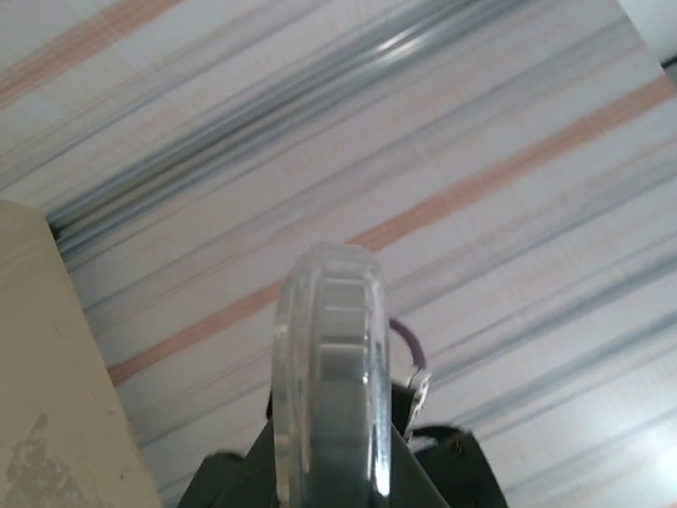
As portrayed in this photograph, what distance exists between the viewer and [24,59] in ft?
1.566

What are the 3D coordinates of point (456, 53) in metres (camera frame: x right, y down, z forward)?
(0.185, -0.314, 0.777)

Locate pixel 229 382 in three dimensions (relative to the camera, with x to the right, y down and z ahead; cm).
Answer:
(-17.0, 20.0, 75.3)

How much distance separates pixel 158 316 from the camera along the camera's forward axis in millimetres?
776

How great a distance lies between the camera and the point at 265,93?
75.0 cm

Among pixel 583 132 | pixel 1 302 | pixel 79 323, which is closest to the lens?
pixel 1 302

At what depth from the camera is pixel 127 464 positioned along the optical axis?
0.645 metres

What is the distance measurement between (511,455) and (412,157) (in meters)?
0.461

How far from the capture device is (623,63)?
75.1 cm

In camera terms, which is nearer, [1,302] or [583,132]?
[1,302]

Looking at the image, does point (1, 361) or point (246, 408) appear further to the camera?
point (246, 408)

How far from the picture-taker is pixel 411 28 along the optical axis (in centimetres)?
75.4

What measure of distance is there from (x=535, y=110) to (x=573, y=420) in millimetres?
460

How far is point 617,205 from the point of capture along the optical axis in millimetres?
729

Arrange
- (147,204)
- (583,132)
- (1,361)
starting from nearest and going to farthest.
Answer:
1. (1,361)
2. (583,132)
3. (147,204)

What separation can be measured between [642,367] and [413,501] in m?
0.766

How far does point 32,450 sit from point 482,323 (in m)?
0.596

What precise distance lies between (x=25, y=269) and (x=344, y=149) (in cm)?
49.0

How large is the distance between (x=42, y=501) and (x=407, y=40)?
2.524ft

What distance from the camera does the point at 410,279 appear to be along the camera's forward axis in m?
0.745

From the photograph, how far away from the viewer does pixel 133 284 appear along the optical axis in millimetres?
785

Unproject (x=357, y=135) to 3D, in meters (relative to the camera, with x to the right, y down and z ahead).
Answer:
(0.029, -0.187, 0.778)
